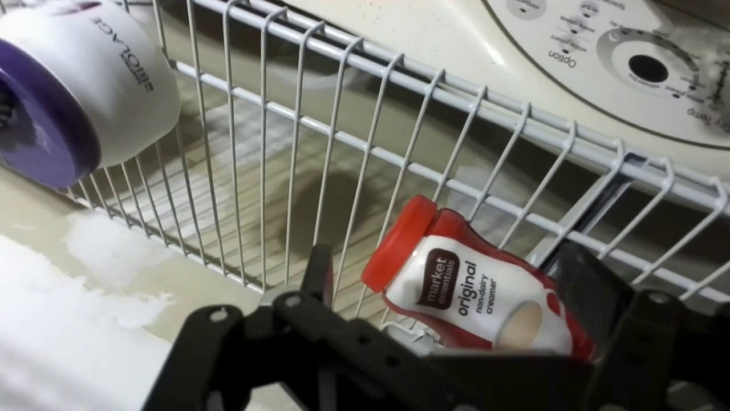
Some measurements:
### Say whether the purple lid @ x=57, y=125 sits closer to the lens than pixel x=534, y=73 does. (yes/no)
Yes

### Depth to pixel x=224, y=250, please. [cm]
44.5 centimetres, roughly.

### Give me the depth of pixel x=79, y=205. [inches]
I'd estimate 20.1 inches.

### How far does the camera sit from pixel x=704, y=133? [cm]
Estimated at 33.7 centimetres.

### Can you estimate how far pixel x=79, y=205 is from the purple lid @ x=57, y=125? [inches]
Around 13.4 inches, point to point.

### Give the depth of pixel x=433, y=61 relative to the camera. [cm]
Approximately 40.4 centimetres.

